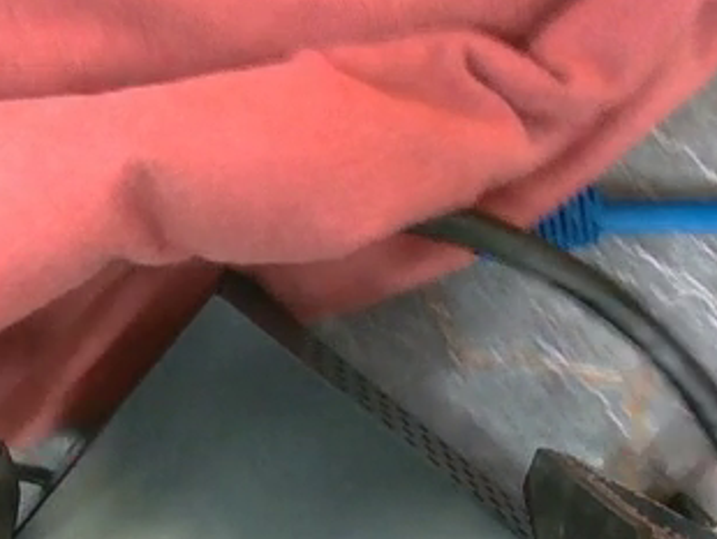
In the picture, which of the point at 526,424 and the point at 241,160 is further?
the point at 526,424

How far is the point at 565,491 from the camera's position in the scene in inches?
5.23

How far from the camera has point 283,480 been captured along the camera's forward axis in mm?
149

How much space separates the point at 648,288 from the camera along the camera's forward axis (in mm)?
177

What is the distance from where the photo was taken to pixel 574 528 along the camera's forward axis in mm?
128

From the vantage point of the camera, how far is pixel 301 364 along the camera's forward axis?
146 mm

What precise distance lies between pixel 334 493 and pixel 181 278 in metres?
0.04

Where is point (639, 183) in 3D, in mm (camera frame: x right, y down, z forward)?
(51, -15, 173)

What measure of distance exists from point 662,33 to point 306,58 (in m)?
0.05

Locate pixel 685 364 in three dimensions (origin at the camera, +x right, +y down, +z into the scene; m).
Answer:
(0.060, 0.018, 0.172)

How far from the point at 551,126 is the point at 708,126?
0.05m

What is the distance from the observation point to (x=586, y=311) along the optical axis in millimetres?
177

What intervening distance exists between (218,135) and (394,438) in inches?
2.29

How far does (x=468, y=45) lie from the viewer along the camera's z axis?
13.5 cm

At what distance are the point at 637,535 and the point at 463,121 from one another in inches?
2.42

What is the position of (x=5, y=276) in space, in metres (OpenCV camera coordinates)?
(-0.050, 0.001, 0.125)

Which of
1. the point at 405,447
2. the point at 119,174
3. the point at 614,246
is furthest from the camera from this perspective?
the point at 614,246

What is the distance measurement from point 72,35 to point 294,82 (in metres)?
0.03

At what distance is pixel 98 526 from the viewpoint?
147 mm

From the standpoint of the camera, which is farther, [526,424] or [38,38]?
[526,424]

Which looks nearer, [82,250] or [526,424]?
[82,250]

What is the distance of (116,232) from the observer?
0.13m

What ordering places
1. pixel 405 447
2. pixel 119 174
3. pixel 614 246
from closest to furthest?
pixel 119 174
pixel 405 447
pixel 614 246
